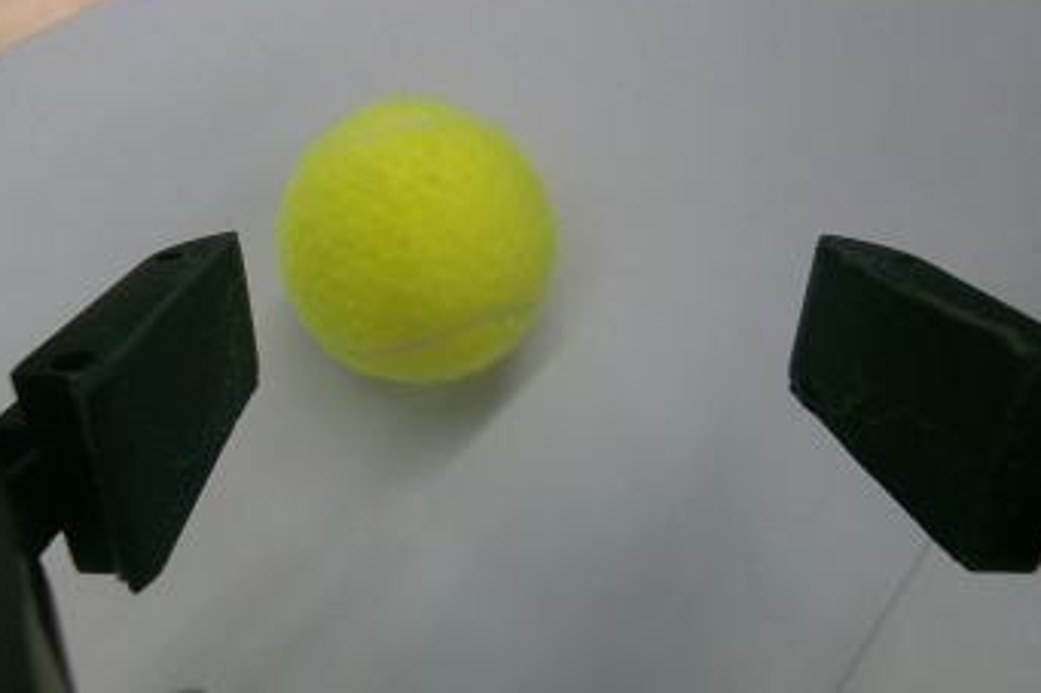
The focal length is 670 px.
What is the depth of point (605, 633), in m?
0.16
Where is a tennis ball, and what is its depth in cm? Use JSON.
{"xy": [419, 242], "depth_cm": 13.1}
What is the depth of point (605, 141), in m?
0.22
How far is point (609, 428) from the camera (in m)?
0.18
